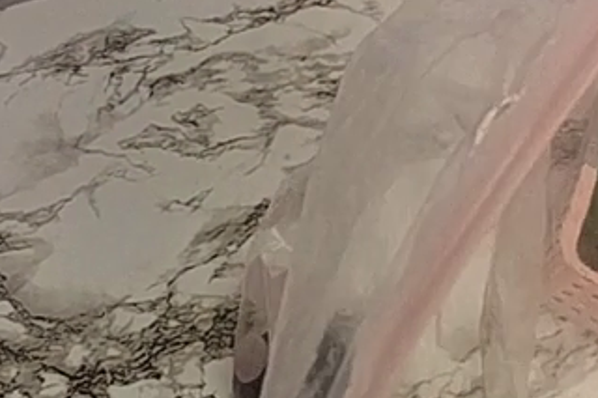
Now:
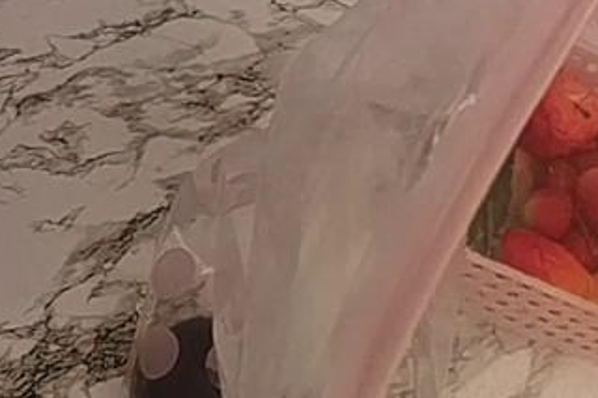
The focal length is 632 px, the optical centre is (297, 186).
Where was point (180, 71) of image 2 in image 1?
[312, 60]
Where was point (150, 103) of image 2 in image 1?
[282, 91]
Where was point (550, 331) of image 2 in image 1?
out of view
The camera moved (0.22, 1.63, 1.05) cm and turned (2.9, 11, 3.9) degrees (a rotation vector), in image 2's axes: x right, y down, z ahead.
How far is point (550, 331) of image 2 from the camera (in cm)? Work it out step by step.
Match in image 1: out of view, so can't triangulate
Depth ≈ 37.3 cm
